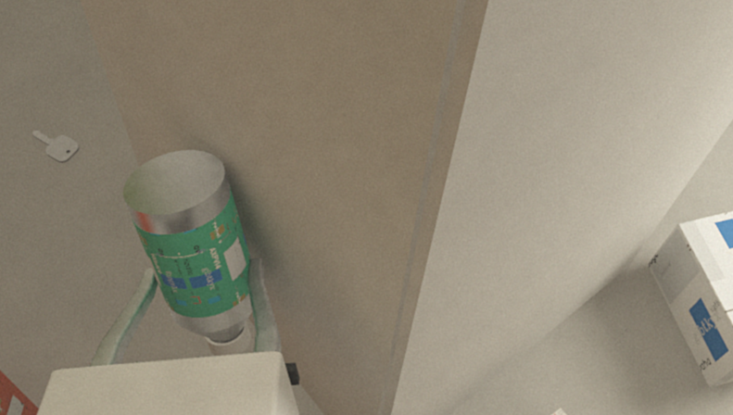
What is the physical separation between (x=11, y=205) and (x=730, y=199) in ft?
2.284

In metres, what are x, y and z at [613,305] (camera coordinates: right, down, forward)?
(0.225, 0.089, 0.733)

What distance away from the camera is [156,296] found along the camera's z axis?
0.718 metres

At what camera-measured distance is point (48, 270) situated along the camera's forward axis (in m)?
0.727

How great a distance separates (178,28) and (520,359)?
431 millimetres

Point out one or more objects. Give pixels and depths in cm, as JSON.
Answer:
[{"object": "bottle", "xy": [195, 245], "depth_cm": 46.8}, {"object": "key", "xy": [58, 146], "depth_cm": 79.3}, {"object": "box", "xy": [714, 292], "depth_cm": 66.0}]

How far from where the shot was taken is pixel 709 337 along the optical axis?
2.231 ft

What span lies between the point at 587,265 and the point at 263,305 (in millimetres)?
251

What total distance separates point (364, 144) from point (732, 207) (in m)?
0.608

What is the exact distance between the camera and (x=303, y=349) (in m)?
0.596

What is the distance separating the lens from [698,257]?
2.211 ft

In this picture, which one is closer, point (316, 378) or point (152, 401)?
point (152, 401)

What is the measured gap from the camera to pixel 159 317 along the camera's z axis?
70.8 centimetres

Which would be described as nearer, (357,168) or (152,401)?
(357,168)

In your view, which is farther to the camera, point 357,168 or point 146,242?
point 146,242

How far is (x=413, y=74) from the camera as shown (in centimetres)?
24.8

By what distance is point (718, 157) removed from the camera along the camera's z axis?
2.707 ft

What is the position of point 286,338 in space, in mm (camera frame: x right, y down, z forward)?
(-62, 101, 623)
